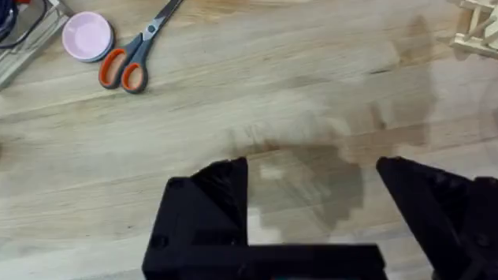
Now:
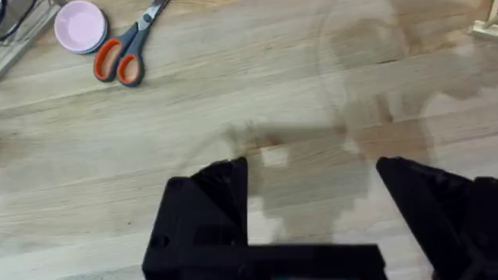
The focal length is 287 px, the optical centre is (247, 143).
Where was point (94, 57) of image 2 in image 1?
[99, 65]
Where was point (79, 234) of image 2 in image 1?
[78, 238]
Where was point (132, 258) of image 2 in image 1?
[132, 261]
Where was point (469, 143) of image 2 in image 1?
[458, 149]
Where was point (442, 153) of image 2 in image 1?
[432, 159]
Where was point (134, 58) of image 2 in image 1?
[138, 67]
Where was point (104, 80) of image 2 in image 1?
[108, 87]
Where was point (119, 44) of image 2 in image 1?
[124, 53]
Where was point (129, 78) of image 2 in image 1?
[133, 85]
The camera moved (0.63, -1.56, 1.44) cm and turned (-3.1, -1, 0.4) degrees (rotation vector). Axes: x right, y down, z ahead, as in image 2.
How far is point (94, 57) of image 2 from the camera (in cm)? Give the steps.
Match in image 1: (99, 65)
Lens distortion: small
Without the rotation = (99, 65) rotated by (3.1, 1, -0.4) degrees = (102, 50)
Parallax in x = 102 - 94 = 8 px, too small to triangulate
Estimated depth ≈ 45.3 cm
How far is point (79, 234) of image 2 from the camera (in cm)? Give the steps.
Match in image 1: (78, 238)
Lens distortion: small
Without the rotation = (78, 238) rotated by (3.1, 1, -0.4) degrees = (88, 221)
Parallax in y = 221 - 234 = -13 px
Pixels from centre = 221 - 143 = 78 px
Depth = (focal length · move down - pixels from centre · move ahead) / parallax = (287 · (-1.56) - 78 · 1.44) / (-13) = (-447.72 - 112.32) / (-13) = -560.04 / (-13) = 43.1 cm
